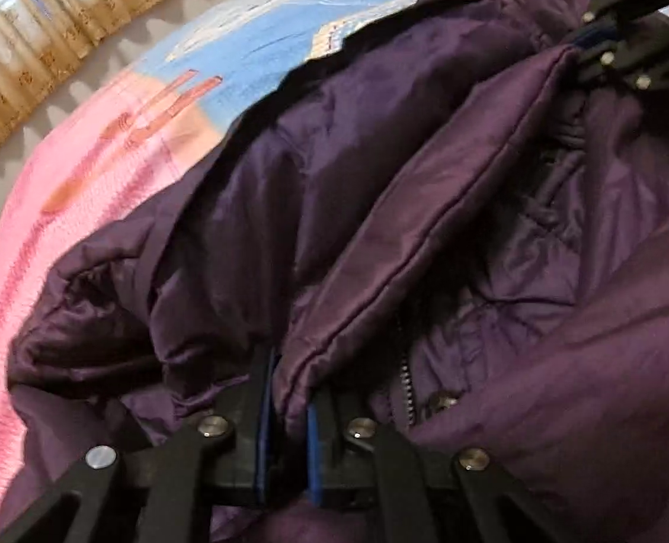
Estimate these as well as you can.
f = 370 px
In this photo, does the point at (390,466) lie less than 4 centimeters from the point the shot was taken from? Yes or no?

No.

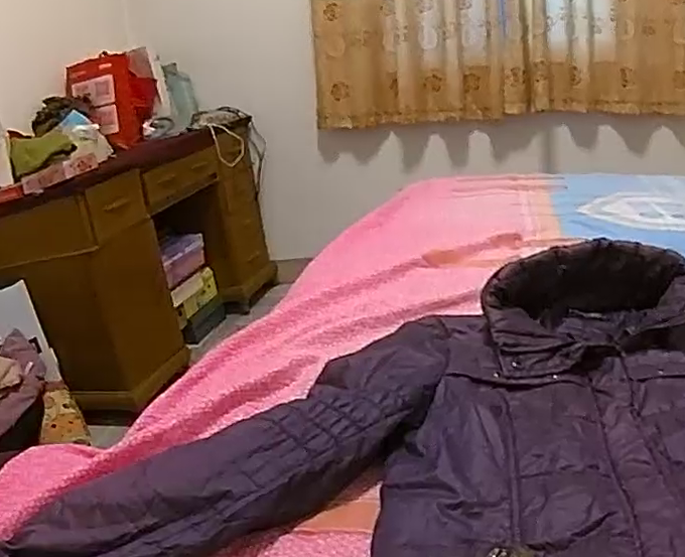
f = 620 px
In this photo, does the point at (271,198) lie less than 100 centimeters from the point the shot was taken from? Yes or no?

No.

